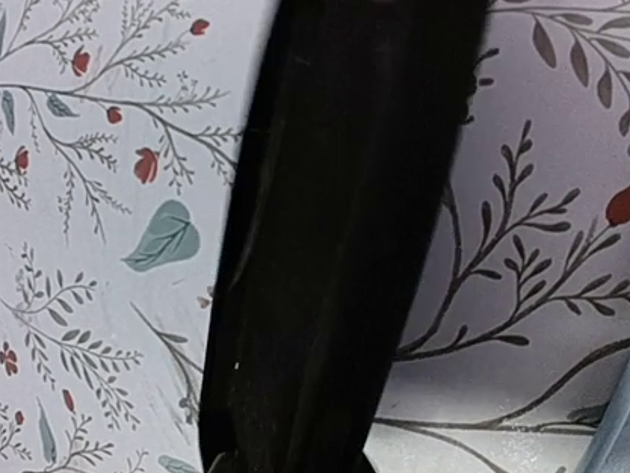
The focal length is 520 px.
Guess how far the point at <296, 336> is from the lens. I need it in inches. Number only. 4.9
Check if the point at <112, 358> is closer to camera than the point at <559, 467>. no
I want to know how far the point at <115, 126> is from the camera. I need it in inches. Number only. 6.4
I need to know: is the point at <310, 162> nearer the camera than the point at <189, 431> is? yes
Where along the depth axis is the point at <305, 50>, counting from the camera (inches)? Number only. 4.9
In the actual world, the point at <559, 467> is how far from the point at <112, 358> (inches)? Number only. 5.8
